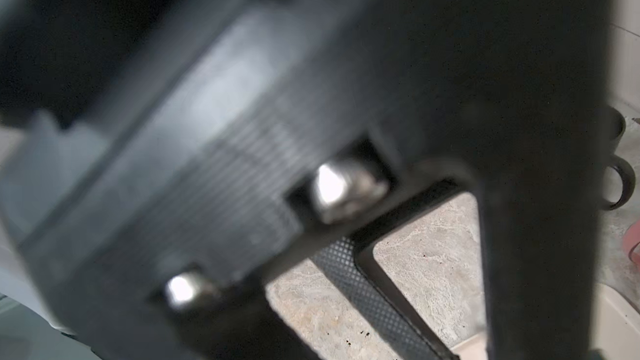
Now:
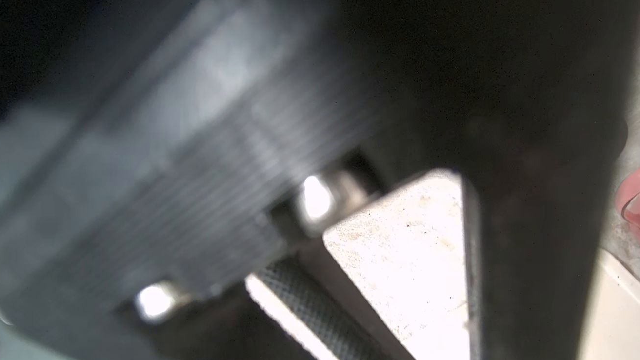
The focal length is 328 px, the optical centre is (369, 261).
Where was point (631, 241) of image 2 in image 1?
[639, 282]
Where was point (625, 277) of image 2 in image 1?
[632, 316]
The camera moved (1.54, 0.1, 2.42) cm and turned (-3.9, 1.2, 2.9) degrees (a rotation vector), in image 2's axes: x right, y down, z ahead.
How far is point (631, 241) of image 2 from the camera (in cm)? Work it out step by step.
In image 1: (639, 282)
Lens distortion: small
Without the rotation = (639, 282) rotated by (3.9, -1.2, -2.9) degrees = (628, 246)
Disparity in y = 246 - 241 = 5 px, too small to triangulate
Estimated depth: about 36.6 cm
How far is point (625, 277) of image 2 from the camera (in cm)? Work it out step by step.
In image 1: (632, 316)
Lens distortion: small
Without the rotation = (632, 316) rotated by (3.9, -1.2, -2.9) degrees = (621, 280)
Disparity in x = 621 - 625 = -4 px, too small to triangulate
Estimated depth: about 34.9 cm
